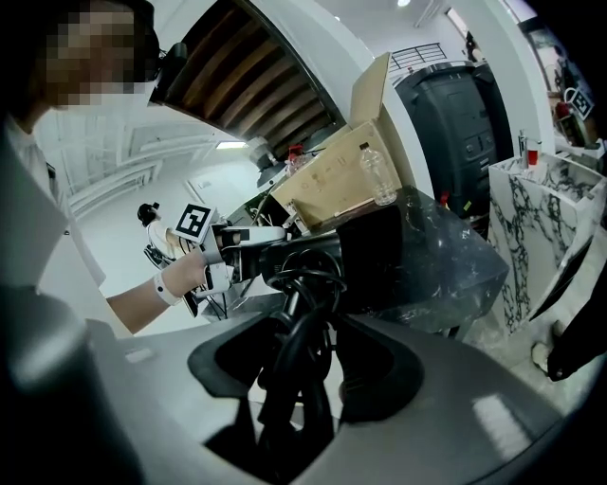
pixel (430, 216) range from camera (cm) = 29.3
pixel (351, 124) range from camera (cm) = 72.6
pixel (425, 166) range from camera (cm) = 56.6
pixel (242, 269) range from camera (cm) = 24.8
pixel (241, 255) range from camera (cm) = 24.1
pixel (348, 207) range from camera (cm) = 61.3
